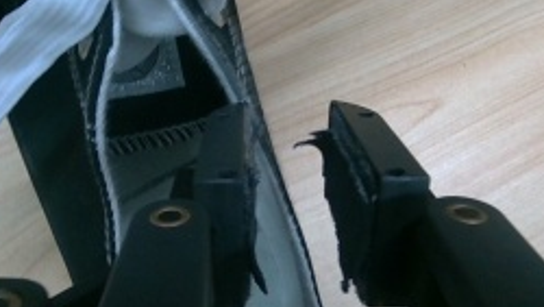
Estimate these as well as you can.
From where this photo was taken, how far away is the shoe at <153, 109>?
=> Around 13.4 centimeters
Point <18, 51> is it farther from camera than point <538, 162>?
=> Nope
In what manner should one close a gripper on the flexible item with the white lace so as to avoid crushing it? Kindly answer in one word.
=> Gently
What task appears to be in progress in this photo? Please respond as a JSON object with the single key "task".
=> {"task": "positioning the gripper to grasp a shoe"}
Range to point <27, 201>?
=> Around 15.9 centimeters
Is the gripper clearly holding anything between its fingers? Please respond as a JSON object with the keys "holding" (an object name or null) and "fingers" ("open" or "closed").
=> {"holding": null, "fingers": "open"}
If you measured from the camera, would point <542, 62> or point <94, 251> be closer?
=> Point <94, 251>
